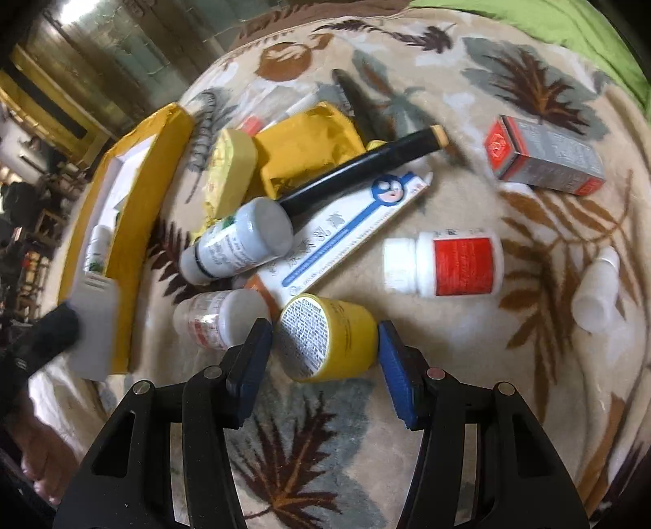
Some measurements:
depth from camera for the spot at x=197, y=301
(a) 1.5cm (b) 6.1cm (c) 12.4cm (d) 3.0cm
c

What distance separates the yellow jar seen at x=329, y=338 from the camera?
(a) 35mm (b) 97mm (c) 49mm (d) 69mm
b

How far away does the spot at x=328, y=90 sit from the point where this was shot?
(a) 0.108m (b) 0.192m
b

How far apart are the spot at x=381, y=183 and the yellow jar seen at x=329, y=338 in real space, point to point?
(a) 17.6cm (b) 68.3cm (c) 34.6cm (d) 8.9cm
d

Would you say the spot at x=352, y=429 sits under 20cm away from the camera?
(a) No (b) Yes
b

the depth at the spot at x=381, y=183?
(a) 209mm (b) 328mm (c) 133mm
c

